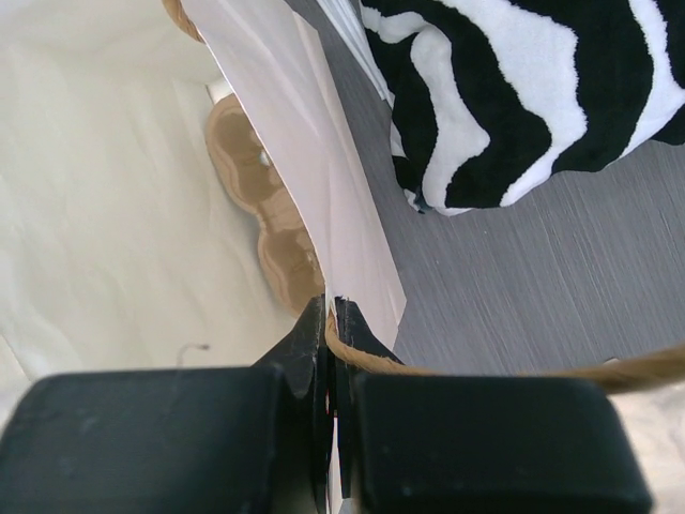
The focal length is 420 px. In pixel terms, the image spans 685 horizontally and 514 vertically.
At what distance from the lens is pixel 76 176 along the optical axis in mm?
263

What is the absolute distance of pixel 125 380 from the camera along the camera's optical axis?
0.034 metres

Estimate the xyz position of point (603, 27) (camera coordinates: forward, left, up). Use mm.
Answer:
(298, -186, 165)

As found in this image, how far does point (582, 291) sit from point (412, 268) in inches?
8.15

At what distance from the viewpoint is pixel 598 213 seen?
48.1 cm

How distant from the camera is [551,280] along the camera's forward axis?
1.584ft

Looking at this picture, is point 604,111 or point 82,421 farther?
point 604,111

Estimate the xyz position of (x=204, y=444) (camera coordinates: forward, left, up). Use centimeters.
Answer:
(3.1, 1.0, -1.4)

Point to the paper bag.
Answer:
[306,181]

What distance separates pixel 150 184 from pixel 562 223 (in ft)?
1.408

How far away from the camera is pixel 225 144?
32.1cm

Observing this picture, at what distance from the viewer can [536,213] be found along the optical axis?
474 mm

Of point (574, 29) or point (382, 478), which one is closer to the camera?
point (382, 478)

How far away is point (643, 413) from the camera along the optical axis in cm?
47.6

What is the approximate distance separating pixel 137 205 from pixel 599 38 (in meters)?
0.351

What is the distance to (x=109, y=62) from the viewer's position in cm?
26.5

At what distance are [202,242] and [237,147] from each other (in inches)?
3.07

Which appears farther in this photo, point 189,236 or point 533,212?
point 533,212
